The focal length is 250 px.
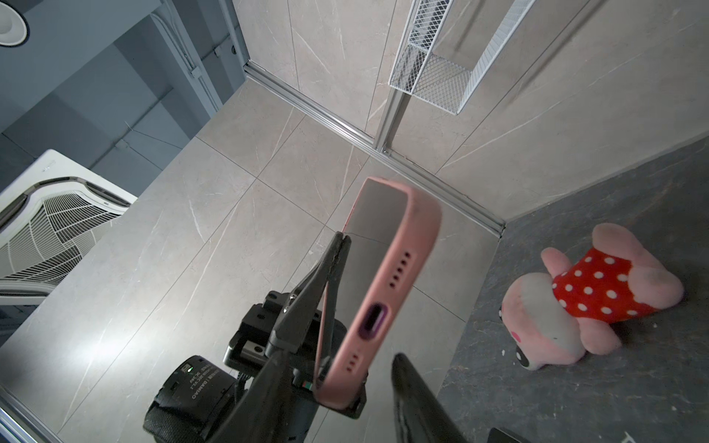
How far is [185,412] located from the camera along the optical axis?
190 mm

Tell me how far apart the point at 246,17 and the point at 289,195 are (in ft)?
1.566

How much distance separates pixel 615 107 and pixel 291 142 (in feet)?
2.346

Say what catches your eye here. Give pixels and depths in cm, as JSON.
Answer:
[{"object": "pink plush toy", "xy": [591, 303], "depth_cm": 29.0}, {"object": "phone case", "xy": [389, 275], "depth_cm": 6.8}]

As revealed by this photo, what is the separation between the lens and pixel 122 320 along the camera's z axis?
0.612 m

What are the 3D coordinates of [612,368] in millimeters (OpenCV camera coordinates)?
(311, 157, 285)

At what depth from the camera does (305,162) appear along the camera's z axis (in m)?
0.773

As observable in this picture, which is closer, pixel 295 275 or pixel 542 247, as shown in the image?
pixel 542 247

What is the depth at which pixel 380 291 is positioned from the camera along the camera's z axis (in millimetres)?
69

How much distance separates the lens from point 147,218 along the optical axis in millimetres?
693

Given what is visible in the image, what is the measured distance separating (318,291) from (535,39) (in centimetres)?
47.7

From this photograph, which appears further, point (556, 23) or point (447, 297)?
point (447, 297)

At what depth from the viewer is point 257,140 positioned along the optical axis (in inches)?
30.98

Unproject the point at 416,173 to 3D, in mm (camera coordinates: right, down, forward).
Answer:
(230, -139, 759)

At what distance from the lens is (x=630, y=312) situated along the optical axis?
10.58 inches

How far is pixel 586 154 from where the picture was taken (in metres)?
0.457

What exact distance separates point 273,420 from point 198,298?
0.675m

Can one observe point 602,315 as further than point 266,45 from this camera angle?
No
